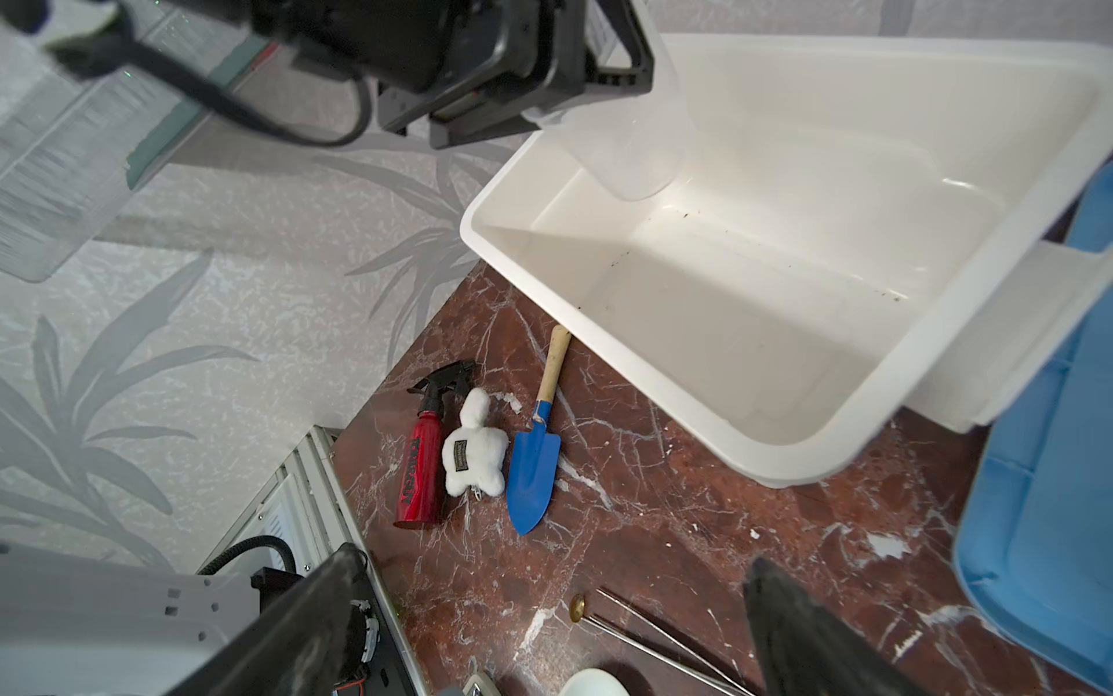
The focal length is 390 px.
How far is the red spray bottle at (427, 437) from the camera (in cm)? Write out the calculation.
Actual span ≈ 18.1 cm
Opposite edges: (407, 528), (444, 366)
Span in the image = √((444 − 407)² + (528 − 366)²) = 166 px
Depth = focal length × actual span / span in the image = 390 × 18.1 / 166 = 42.5 cm
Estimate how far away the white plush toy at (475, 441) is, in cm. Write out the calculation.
Actual span ≈ 6.7 cm
Opposite edges: (444, 441), (508, 441)
Span in the image = 508 − 444 = 64 px
Depth = focal length × actual span / span in the image = 390 × 6.7 / 64 = 40.8 cm
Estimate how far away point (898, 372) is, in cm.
15.6
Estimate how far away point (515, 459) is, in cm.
41.9
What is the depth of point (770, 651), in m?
0.08
